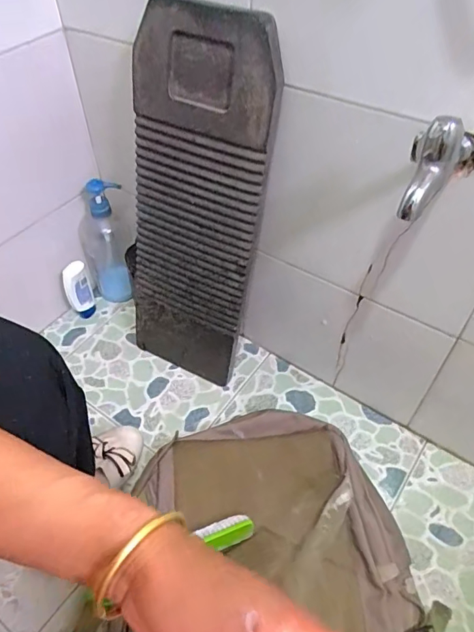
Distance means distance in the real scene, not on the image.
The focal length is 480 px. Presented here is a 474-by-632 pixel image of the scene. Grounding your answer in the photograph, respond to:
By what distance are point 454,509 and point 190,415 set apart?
42.9 centimetres

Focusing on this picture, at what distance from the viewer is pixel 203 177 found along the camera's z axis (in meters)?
0.634

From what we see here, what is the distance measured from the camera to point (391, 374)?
0.752m

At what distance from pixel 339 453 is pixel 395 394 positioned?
6.18 inches

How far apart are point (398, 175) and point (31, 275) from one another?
0.632 m

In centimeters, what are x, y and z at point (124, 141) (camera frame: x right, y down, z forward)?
(-25.4, -39.0, 107.5)

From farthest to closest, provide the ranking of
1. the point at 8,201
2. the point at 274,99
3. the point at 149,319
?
1. the point at 8,201
2. the point at 149,319
3. the point at 274,99

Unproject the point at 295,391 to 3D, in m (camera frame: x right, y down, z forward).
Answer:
(0.102, 0.134, 0.846)

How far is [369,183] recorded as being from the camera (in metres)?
0.578

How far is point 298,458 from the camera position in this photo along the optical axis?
0.713 meters

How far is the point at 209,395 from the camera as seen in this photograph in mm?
836

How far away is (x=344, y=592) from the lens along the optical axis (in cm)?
62.7

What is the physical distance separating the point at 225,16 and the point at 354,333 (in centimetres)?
44.9

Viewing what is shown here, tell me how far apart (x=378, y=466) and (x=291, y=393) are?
18.3 cm

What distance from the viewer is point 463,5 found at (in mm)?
442

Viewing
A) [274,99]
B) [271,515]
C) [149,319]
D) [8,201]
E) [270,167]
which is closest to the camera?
[274,99]

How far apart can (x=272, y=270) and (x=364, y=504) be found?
361 millimetres

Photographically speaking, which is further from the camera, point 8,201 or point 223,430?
point 8,201

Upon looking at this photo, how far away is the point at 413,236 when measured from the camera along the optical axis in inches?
23.01

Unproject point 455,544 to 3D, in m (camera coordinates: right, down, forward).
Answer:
(0.311, 0.326, 0.689)

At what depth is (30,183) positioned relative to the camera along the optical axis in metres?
1.144

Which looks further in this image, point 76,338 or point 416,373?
point 76,338
